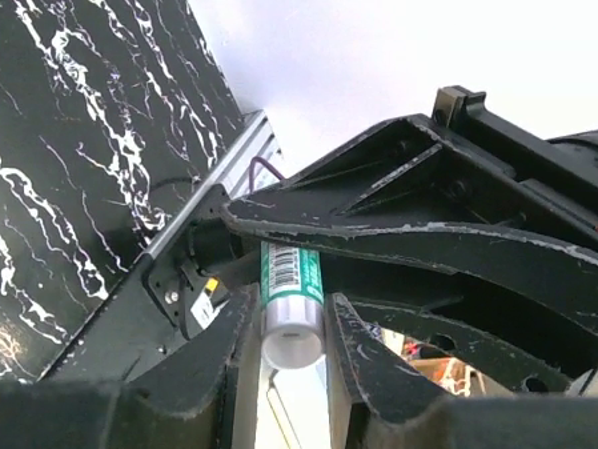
(1) Which one's nearer, the spot at column 438, row 324 or the spot at column 512, row 92?
Solution: The spot at column 438, row 324 is closest.
(2) Measure the straight-line distance from the spot at column 345, row 257 to the spot at column 438, row 324. (Unit: m)
Solution: Around 0.039 metres, point to point.
(3) i need the depth for the spot at column 345, row 257
(Unit: m)
Solution: 0.184 metres from the camera.
(4) Checking: how far is the spot at column 52, row 204 from my camera right now? (Unit: m)
Solution: Looks like 0.440 metres.
(5) dist the spot at column 341, row 53 to the spot at column 337, row 196? (Unit: m)
Solution: The distance is about 0.614 metres.
(6) depth from camera for the spot at column 412, row 136
(Unit: m)
Solution: Around 0.193 metres.
(7) What's the depth to the spot at column 337, row 196? (Unit: m)
Solution: I'd estimate 0.182 metres.
(8) If I drew a straight line from the spot at column 412, row 136 to the spot at column 52, row 204, how long would it be? (Unit: m)
Solution: Straight line: 0.353 metres.
